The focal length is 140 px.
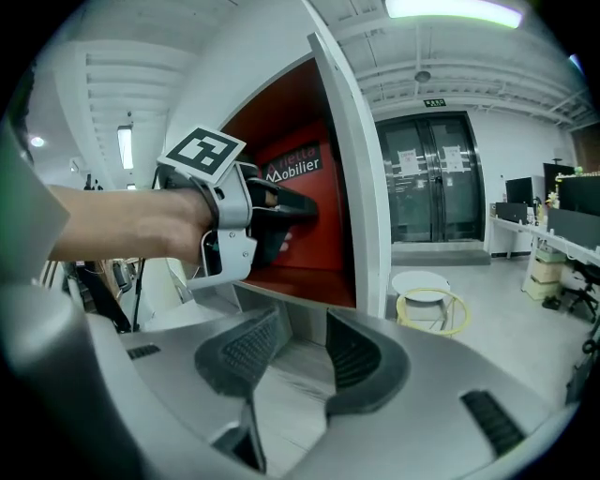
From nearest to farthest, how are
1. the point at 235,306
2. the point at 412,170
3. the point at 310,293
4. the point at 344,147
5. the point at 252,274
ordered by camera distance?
the point at 344,147 → the point at 310,293 → the point at 252,274 → the point at 235,306 → the point at 412,170

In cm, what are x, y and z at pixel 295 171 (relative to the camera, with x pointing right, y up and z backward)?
(-1.0, 12.0, -23.0)

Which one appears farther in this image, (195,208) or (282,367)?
(282,367)

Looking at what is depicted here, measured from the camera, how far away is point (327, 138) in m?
0.192

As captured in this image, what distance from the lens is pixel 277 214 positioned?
163 millimetres

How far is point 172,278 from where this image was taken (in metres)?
1.081

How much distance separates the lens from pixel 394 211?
2455mm

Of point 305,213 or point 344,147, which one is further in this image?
point 305,213

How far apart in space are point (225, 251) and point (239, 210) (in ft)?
0.128

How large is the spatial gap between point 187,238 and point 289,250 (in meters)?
0.184

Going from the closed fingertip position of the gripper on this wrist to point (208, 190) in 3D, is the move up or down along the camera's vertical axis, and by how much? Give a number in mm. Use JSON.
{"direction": "up", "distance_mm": 96}

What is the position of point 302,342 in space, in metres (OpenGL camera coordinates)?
(0.002, -0.326, -0.395)

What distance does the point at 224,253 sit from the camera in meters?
0.117

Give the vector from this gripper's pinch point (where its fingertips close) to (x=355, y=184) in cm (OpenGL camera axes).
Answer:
(5.1, 9.9, 0.0)

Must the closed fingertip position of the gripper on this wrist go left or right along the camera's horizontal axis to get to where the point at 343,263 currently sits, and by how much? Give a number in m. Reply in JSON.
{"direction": "right", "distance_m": 0.074}

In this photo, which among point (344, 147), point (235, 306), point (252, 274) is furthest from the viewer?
point (235, 306)

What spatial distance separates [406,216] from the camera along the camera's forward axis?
2.345m

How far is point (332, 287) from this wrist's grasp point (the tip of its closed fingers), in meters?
0.091

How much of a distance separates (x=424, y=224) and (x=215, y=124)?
3203 millimetres

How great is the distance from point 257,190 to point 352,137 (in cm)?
10.8

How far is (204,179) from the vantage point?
10.1 centimetres

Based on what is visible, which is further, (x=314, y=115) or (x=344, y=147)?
(x=314, y=115)

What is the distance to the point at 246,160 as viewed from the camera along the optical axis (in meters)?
0.290

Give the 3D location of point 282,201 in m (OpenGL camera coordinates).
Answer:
(-0.022, 0.045, -0.158)

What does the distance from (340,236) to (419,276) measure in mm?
1431

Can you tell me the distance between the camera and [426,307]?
2.639ft

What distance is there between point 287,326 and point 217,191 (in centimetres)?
43.6
